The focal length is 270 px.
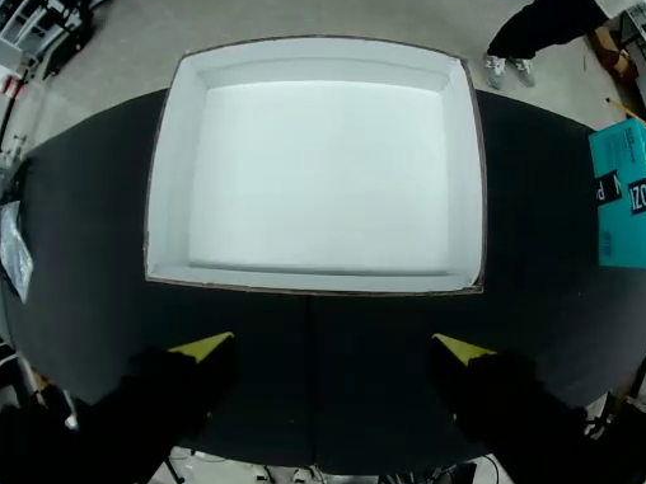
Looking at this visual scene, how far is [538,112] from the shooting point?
0.335 m

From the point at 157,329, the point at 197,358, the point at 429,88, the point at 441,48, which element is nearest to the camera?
the point at 197,358

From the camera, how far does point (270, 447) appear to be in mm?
357

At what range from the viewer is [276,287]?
252mm

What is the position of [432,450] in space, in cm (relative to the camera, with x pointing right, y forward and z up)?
(19.7, 34.5, -37.8)

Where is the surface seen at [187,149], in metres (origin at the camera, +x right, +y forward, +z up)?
(-0.193, 0.331, 0.132)

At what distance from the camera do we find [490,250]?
0.342 metres

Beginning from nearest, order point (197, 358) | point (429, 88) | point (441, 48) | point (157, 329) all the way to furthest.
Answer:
point (197, 358) → point (429, 88) → point (157, 329) → point (441, 48)

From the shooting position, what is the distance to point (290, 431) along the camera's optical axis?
1.165 ft

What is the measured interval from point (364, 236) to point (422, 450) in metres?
0.399

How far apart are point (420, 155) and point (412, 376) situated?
12.67 inches

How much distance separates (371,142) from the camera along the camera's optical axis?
346 millimetres

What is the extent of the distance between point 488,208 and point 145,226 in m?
0.457

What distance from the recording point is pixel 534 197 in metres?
0.338

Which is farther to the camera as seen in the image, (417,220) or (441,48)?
(441,48)

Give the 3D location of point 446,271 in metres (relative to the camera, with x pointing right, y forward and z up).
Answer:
(0.172, 0.344, -0.040)

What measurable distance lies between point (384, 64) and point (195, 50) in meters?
1.528

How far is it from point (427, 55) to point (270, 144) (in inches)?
9.55

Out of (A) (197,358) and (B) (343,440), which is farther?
(B) (343,440)

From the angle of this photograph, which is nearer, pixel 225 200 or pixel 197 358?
pixel 197 358

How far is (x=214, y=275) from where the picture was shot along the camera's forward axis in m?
0.284

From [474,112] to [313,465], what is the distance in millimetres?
595

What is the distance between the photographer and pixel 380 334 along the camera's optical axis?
34.9cm
